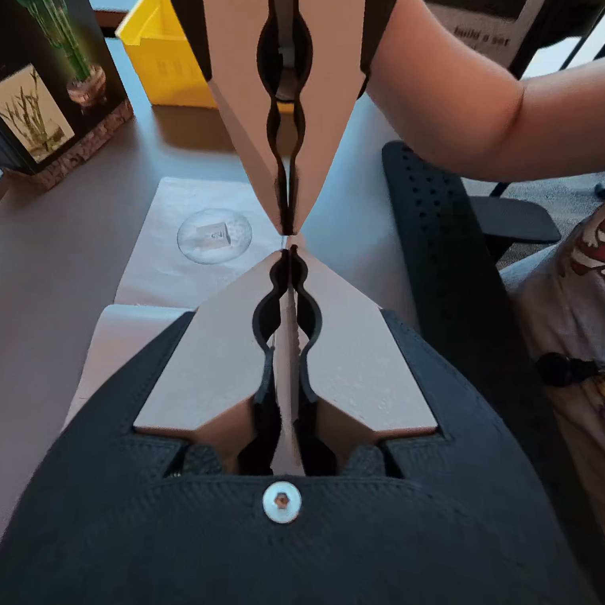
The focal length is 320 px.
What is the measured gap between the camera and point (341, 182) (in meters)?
0.44

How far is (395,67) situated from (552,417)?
31.8cm

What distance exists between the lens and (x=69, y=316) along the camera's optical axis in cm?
31.8

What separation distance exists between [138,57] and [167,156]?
0.14 metres

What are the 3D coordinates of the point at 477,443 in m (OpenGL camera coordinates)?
(0.033, -0.027, -0.065)

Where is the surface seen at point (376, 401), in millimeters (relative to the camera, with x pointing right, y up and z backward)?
(16, -21, -72)

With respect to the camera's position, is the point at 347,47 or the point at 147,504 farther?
the point at 347,47

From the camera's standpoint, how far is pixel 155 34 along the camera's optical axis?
0.49 metres

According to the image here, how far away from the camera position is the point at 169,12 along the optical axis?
1.716 feet

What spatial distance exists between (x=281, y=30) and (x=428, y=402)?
171 mm

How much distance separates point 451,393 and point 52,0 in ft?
1.72

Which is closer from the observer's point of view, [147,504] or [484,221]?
[147,504]

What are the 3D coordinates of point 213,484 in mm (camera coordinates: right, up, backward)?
(-15, -29, -54)

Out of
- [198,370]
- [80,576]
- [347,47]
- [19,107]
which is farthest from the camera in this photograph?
[19,107]

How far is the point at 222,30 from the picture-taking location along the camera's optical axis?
0.361 ft

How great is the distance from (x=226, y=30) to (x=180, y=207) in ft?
1.03

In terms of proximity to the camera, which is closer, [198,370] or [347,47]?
[198,370]

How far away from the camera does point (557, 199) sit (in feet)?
4.90

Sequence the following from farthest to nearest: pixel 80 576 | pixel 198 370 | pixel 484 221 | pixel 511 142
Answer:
pixel 484 221 > pixel 511 142 > pixel 198 370 > pixel 80 576

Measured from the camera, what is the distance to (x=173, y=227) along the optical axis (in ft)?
1.25

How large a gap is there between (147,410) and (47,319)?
0.33 meters

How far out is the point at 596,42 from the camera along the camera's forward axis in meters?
2.29

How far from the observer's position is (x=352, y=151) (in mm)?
471
